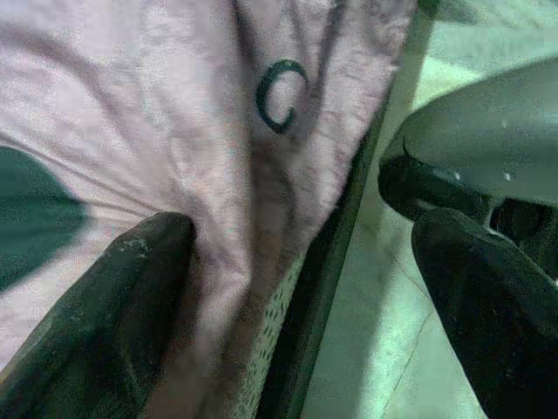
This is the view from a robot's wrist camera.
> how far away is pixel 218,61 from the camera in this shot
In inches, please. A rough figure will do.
3 in
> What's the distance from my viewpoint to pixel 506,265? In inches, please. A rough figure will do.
3 in
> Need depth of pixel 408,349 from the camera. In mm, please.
497 mm
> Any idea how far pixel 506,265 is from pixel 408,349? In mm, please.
490 mm
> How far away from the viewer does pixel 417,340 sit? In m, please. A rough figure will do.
0.50 m
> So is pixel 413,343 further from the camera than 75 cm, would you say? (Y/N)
N
